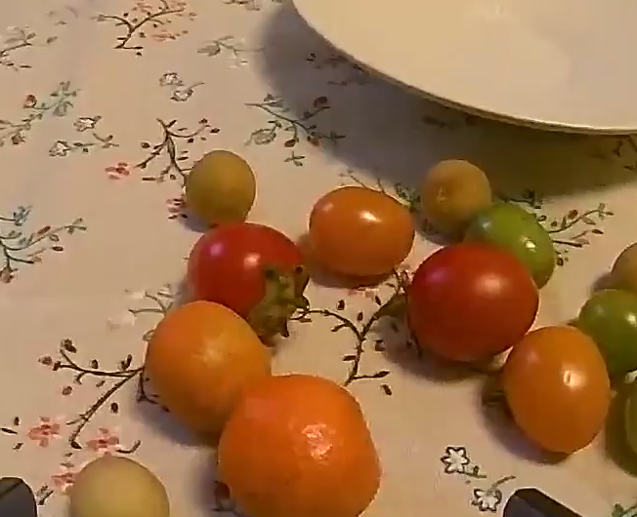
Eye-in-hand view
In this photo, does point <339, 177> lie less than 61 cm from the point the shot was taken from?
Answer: yes
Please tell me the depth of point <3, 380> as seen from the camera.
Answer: 21.9 cm
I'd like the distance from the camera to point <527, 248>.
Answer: 23.5 cm
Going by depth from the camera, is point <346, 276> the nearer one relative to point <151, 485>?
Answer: no
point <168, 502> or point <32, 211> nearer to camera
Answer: point <168, 502>
